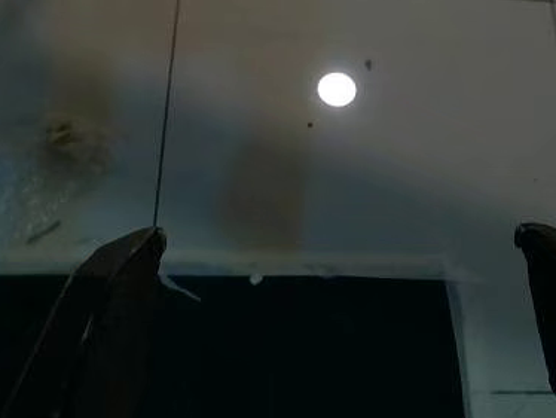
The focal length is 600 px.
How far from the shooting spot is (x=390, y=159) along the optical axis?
0.821 meters

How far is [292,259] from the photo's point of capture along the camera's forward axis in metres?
0.772

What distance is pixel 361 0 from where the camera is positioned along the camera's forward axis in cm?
89.3

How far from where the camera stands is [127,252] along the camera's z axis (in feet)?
0.322

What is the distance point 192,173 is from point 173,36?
21.1 centimetres

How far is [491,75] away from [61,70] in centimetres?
61.4

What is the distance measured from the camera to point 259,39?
0.861 metres

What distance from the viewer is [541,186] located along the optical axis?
81.9cm

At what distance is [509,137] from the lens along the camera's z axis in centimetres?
83.9

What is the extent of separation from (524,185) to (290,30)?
0.396 meters

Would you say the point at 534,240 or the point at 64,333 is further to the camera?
the point at 534,240

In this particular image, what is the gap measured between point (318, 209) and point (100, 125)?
31.1 centimetres

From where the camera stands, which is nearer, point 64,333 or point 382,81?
point 64,333

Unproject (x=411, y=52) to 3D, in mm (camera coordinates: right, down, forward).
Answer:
(197, -230, 870)

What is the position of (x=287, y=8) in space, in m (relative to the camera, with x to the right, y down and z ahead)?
(0.014, -0.299, 0.879)

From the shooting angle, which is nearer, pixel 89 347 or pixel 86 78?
pixel 89 347

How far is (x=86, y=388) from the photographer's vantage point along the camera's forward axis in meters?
0.073
